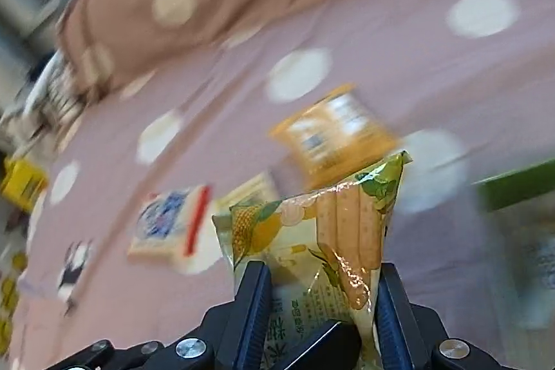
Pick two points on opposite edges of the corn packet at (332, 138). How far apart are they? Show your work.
Actual size ~ 7.1 cm
Edges: (296, 161), (372, 115)
Apparent size = sqrt((372 - 296)**2 + (161 - 115)**2) = 89 px
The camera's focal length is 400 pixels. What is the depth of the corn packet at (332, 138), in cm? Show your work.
Distance = focal length * actual size / apparent size = 400 * 7.1 / 89 = 31.9 cm
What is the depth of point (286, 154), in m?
0.36
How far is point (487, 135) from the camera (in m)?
0.29
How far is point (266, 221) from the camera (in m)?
0.13
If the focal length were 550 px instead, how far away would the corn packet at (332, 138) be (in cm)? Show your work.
Distance = focal length * actual size / apparent size = 550 * 7.1 / 89 = 43.9 cm
